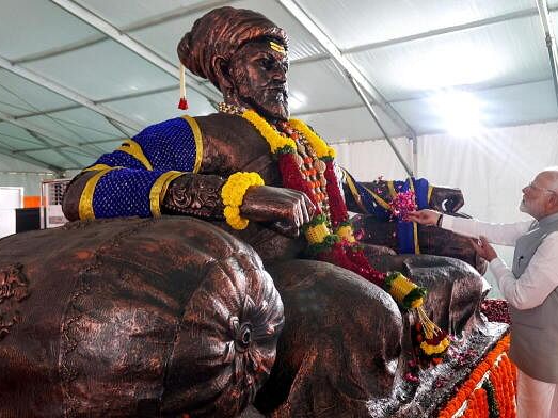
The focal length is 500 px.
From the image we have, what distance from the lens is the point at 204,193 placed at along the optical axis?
1.18 m

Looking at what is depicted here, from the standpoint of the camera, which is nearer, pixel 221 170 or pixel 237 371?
pixel 237 371

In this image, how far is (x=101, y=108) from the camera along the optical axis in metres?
9.20

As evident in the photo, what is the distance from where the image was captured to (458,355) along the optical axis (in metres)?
1.86

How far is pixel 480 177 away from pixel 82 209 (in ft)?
22.9

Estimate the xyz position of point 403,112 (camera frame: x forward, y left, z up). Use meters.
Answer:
(7.27, -1.80, 1.39)

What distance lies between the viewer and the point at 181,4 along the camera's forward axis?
5706 millimetres

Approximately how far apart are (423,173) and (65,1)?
5497 millimetres

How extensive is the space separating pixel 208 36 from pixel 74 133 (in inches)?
407

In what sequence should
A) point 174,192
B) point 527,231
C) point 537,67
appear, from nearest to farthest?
point 174,192, point 527,231, point 537,67

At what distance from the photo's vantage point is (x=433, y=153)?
7667 mm

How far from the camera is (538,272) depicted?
7.39 ft

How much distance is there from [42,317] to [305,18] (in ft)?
17.0

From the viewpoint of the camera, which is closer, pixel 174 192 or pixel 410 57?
pixel 174 192

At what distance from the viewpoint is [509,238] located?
9.33 feet

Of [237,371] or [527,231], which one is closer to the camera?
[237,371]

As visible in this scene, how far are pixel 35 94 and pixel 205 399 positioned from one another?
9864 mm

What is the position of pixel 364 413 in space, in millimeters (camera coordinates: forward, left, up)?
(1161, -197, -471)

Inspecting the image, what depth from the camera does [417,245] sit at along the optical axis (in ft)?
7.31

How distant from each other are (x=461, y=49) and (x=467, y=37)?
0.80 feet

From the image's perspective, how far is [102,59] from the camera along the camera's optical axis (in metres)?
7.43

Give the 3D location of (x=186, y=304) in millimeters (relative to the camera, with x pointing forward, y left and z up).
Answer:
(853, 157, -162)

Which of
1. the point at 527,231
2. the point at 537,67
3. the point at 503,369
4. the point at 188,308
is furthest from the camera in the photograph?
the point at 537,67
